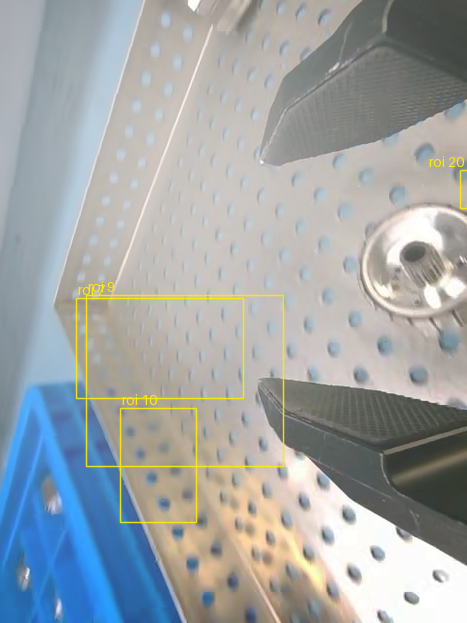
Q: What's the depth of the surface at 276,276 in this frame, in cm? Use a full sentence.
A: The z-distance from the camera to the surface at 276,276 is 17.4cm.
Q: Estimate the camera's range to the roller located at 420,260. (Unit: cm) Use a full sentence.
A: The roller located at 420,260 appears at a camera distance of 10.6cm.
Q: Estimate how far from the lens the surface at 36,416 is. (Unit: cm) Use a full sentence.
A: The distance from the camera to the surface at 36,416 is 25.4cm.
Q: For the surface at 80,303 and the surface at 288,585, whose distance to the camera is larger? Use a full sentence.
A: Of the surface at 80,303 and the surface at 288,585, the one farther from the camera is the surface at 80,303.
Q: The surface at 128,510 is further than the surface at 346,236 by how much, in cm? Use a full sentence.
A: The depth gap between the surface at 346,236 and the farther surface at 128,510 is 5.0cm.
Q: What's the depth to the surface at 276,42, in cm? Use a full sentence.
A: From where the picture was taken, the surface at 276,42 is about 17.7cm away.
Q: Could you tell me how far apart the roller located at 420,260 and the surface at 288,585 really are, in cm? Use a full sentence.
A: Measured in 3D, the distance from the roller located at 420,260 to the surface at 288,585 is 14.8cm.
